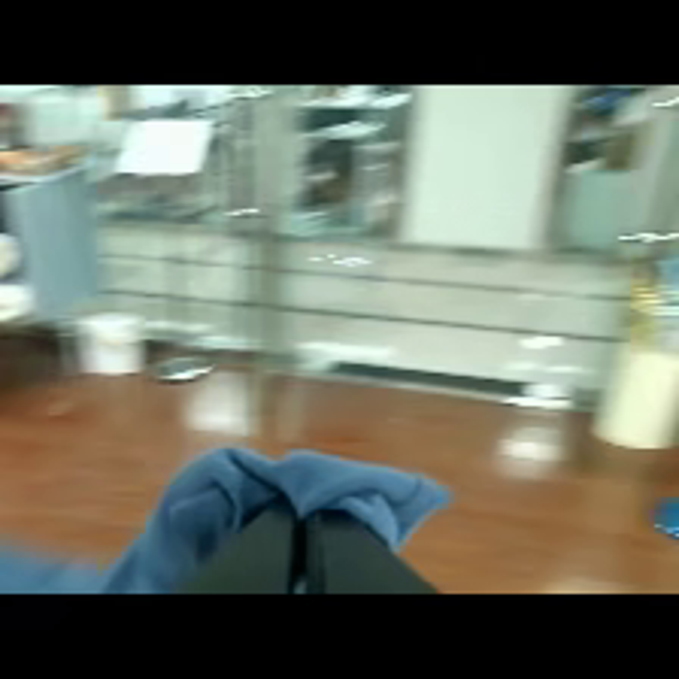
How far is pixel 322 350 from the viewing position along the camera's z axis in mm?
1727

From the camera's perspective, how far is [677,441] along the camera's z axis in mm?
1355

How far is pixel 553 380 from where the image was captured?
1.618m

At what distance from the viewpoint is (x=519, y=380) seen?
163.5 centimetres
